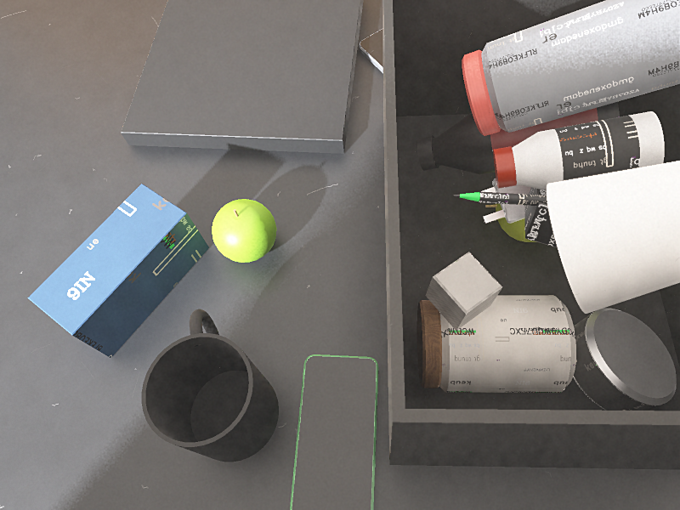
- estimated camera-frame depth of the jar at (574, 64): 36.5 centimetres.
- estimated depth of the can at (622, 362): 41.7 centimetres.
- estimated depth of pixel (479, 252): 53.2 centimetres.
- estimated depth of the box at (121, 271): 47.4 centimetres.
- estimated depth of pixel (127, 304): 49.4 centimetres.
